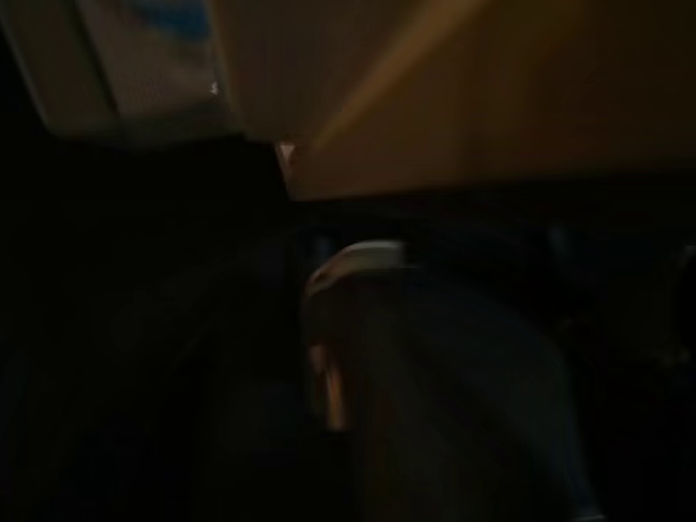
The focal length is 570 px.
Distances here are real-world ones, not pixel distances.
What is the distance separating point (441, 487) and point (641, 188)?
0.076 metres

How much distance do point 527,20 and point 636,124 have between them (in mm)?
27

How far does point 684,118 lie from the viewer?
0.096 metres

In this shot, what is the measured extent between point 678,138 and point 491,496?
6.8 cm

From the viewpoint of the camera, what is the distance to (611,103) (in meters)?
0.101

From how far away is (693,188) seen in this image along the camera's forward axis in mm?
103

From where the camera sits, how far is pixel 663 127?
97mm

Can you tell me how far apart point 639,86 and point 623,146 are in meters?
0.011

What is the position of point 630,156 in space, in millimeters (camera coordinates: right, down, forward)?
(51, -19, 102)

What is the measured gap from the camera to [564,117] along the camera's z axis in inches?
4.15

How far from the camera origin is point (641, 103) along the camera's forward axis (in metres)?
0.098

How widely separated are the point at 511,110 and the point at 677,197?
0.118 feet

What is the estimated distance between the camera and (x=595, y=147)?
0.342 feet

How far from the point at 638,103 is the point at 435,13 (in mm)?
39

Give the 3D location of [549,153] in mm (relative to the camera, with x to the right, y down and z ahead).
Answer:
(39, -21, 109)

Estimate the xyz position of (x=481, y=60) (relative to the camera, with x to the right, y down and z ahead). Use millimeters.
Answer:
(26, -39, 110)

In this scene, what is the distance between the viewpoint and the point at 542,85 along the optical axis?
0.345ft

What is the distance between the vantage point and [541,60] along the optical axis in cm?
10.3
